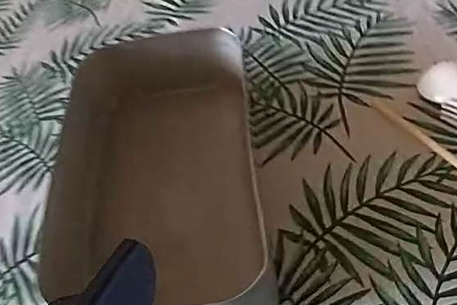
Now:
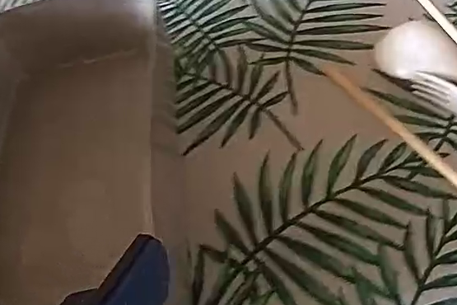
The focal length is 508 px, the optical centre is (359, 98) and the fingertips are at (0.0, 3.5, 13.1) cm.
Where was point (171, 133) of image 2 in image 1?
[252, 149]
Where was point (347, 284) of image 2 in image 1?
[394, 257]
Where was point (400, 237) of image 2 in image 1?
[433, 224]
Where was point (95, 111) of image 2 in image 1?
[185, 132]
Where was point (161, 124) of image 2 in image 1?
[252, 138]
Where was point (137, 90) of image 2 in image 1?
[222, 116]
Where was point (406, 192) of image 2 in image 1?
[436, 191]
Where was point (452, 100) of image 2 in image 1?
out of view
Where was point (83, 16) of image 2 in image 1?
[172, 56]
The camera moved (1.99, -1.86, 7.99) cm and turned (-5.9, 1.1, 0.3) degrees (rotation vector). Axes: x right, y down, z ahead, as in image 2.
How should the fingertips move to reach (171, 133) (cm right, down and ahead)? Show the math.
Match in image 1: (252, 149)
Lens distortion: too large to triangulate
Estimated depth ≈ 23.8 cm
Right of the camera ≈ -9.3 cm
Down from the camera ≈ 1.7 cm
Offset = (right, down, depth) - fingertips = (-9.3, 1.7, 23.8) - (0.0, 3.5, 13.1) = (-9.3, -1.8, 10.7) cm
Would the fingertips close on that exact spot? no
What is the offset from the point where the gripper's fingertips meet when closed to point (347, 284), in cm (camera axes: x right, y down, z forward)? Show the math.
Match in image 1: (394, 257)
Lens distortion: small
Corrected for the turn = (394, 257) rotated by (5.9, -1.1, -0.3) degrees = (384, 201)
Disparity in y = 201 - 284 = -83 px
Pixels from centre = 201 - 98 = 103 px
Depth = (focal length × move down - pixels from centre × move ahead) / disparity = (508 × (-1.86) - 103 × 7.99) / (-83) = (-944.88 - 822.97) / (-83) = -1767.85 / (-83) = 21.3 cm
Right of the camera ≈ -0.5 cm
Down from the camera ≈ 8.2 cm
Offset = (right, down, depth) - fingertips = (-0.5, 8.2, 21.3) - (0.0, 3.5, 13.1) = (-0.5, 4.7, 8.2) cm
Would the fingertips close on that exact spot? no
